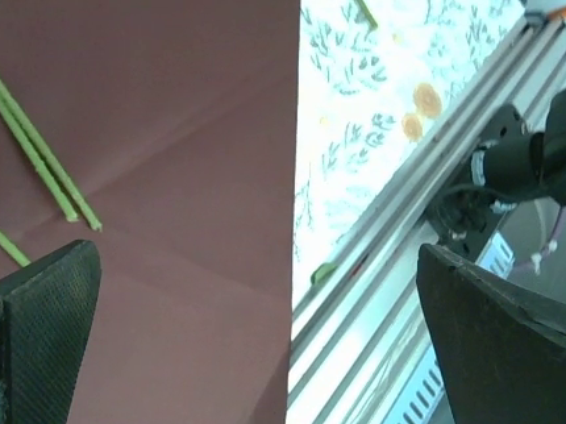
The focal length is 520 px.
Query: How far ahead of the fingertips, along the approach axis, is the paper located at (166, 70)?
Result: 8.5 inches in the pointing direction.
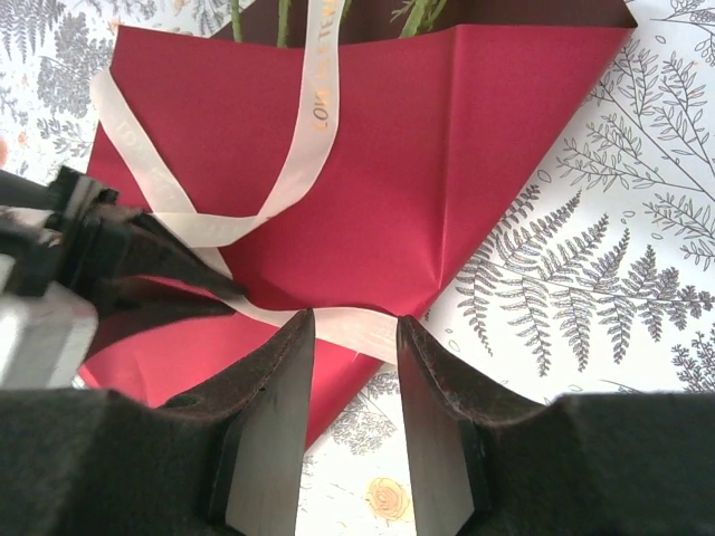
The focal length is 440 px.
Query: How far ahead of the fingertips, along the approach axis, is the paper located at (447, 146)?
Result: 4.2 inches in the pointing direction.
